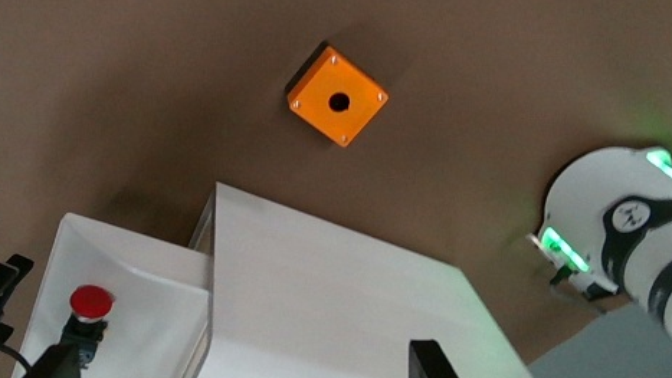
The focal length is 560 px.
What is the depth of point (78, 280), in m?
0.543
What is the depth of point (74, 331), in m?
0.536
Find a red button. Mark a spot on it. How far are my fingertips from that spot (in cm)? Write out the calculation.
Where the fingertips would meet: pixel (245, 351), depth ≈ 16.4 cm
Red button: pixel (89, 302), depth ≈ 52.7 cm
Forward = object depth − fingertip depth = 52.7 − 16.4 = 36.3 cm
Right of the fingertips ≈ -17.2 cm
Down from the fingertips ≈ 8.7 cm
Total distance = √(forward² + right² + down²) = √(36.3² + (-17.2)² + 8.7²) = 41.1 cm
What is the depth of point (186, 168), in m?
0.675
